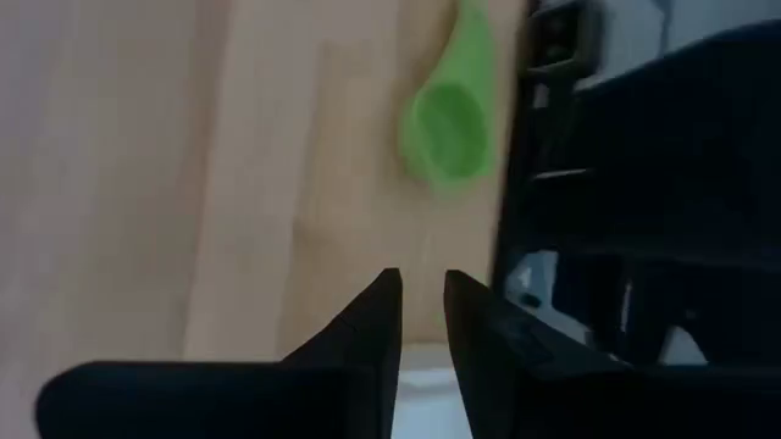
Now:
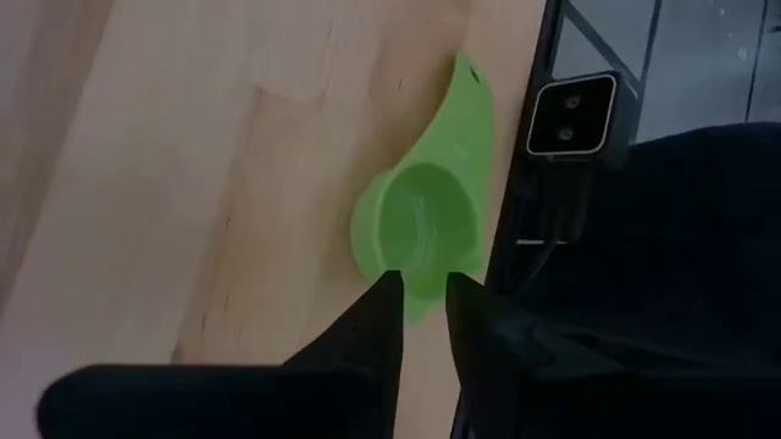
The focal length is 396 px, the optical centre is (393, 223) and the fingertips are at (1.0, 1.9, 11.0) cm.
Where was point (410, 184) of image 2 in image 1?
[433, 103]
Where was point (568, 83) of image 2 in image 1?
[548, 10]
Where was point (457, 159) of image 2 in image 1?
[466, 77]
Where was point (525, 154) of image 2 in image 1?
[525, 70]
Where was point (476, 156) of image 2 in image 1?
[481, 74]
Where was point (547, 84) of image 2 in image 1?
[534, 13]
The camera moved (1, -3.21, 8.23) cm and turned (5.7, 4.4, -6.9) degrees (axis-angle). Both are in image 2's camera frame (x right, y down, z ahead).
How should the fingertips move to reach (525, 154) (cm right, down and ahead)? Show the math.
Match in image 1: (525, 70)
Lens distortion: small
With the camera's turn undone = (525, 70) rotated by (-5.7, -4.4, 6.9) degrees = (503, 131)
Disparity in y = 131 - 154 = -23 px
Pixels from centre = 131 - 223 = -92 px
Depth = (focal length * move down - pixels from centre * move ahead) / disparity = (396 * (-3.21) - (-92) * 8.23) / (-23) = (-1271.16 - (-757.16)) / (-23) = -514 / (-23) = 22.3 cm
Right of the camera = (x - centre x) * depth / focal length = (525 - 393) * 22.3 / 396 = 7.4 cm
Down from the camera = (y - centre y) * depth / focal length = (154 - 223) * 22.3 / 396 = -3.9 cm
Offset = (right, down, depth) - fingertips = (7.4, -3.9, 22.3) - (1.0, 1.9, 11.0) = (6.4, -5.8, 11.3) cm
Would closing now pinch that exact spot? no
